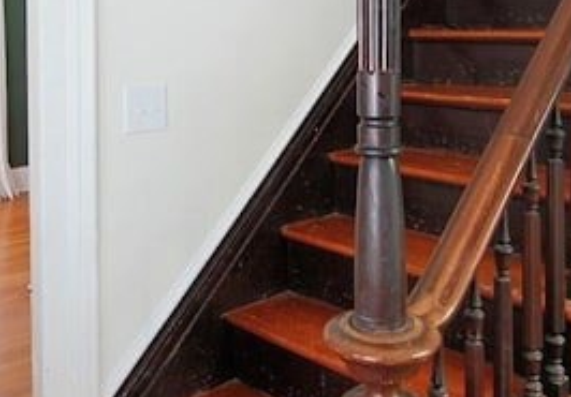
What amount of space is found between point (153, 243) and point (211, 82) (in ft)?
1.60

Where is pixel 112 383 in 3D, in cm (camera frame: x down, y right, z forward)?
(48, -46, 191)

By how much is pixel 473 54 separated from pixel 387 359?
69.3 inches

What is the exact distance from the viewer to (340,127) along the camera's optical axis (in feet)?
7.88

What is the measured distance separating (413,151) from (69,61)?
1228 mm

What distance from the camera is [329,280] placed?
7.16 feet

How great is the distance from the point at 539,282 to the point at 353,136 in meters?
1.06

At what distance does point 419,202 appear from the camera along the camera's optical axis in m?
2.18

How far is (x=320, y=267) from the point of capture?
219cm

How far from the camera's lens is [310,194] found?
234cm

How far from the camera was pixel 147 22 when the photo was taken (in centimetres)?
181

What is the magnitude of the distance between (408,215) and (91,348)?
1.01 meters

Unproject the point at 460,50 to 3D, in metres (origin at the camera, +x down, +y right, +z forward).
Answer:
(-0.54, 0.63, 2.50)

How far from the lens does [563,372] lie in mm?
1682

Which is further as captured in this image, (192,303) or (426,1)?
(426,1)

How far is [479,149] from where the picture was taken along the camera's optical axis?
2.29 metres

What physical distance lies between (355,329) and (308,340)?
3.28ft

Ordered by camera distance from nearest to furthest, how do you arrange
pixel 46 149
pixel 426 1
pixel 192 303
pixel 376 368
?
pixel 376 368 → pixel 46 149 → pixel 192 303 → pixel 426 1

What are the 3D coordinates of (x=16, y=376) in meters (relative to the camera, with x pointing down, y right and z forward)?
(0.76, -1.18, 3.11)

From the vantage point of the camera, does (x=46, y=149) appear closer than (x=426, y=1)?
Yes

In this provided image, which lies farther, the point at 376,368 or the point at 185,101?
the point at 185,101

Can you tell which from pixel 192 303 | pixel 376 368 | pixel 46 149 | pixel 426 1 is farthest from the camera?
pixel 426 1

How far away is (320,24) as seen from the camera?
7.57ft
